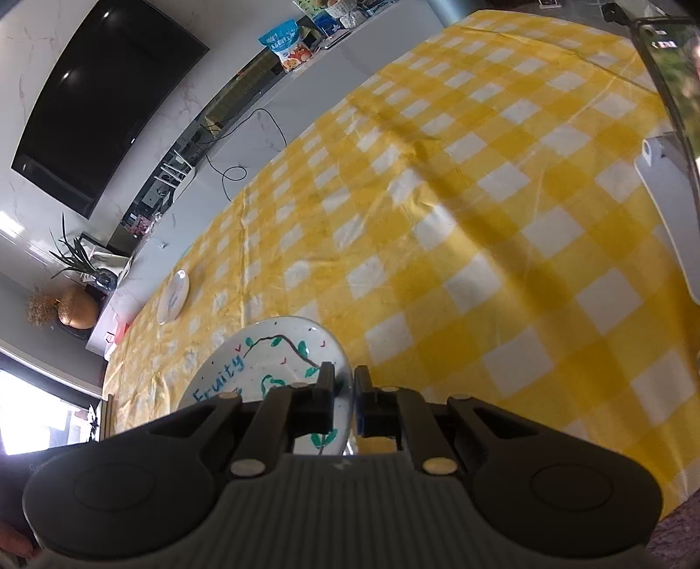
| lens-to-point at (x=593, y=349) distance | 129mm |
| the point at (x=233, y=190) depth (from camera) | 1500mm |
| estimated 3D distance, the point at (x=419, y=444) to the point at (x=148, y=189) | 2014mm |
| the point at (x=593, y=349) → the point at (x=301, y=217) length | 306mm |
| the point at (x=131, y=102) camera range | 1136mm |
